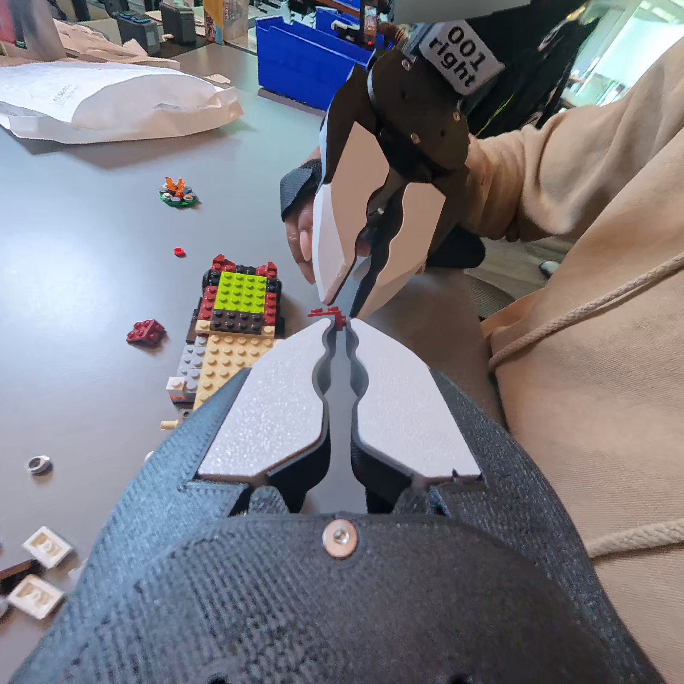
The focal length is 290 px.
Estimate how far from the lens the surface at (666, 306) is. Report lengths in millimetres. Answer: Around 149 mm
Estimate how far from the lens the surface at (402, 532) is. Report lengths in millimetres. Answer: Around 51 mm
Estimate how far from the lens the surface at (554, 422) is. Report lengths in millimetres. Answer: Around 176 mm
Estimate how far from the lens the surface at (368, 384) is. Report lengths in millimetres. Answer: Around 89 mm
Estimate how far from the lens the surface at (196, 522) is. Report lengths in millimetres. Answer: Around 55 mm
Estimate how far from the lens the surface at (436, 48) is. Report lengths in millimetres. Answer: Around 153 mm
